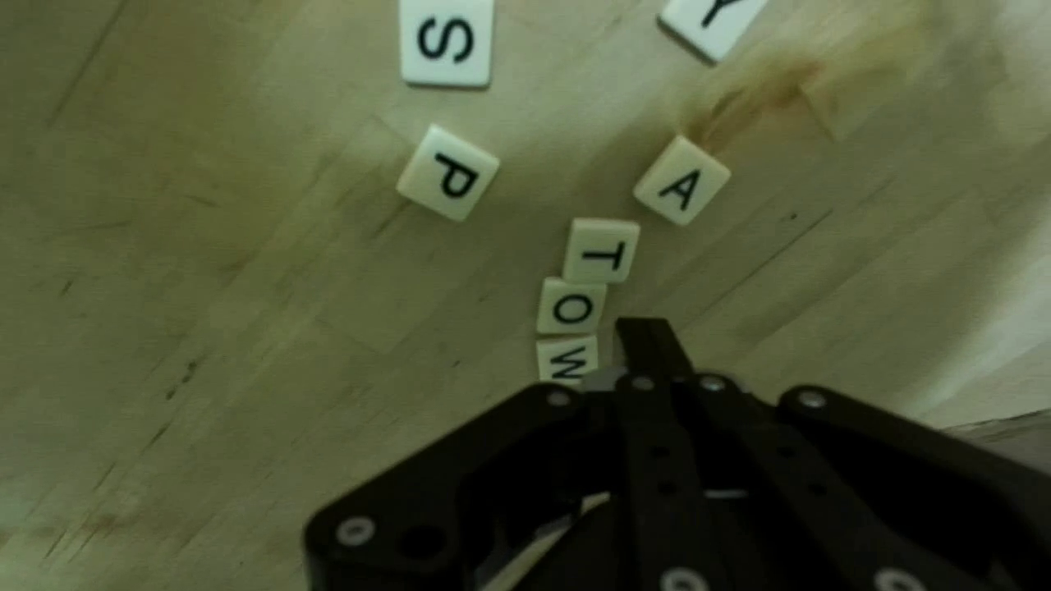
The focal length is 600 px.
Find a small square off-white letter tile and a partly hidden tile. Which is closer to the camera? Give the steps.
Small square off-white letter tile: at (603, 239), depth ≈ 16.4 cm
Partly hidden tile: at (447, 25), depth ≈ 12.3 cm
Compare the depths: 12.3 < 16.4
Answer: partly hidden tile
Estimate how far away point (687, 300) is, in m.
0.185
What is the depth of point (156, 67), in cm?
12.2
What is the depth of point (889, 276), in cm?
19.3
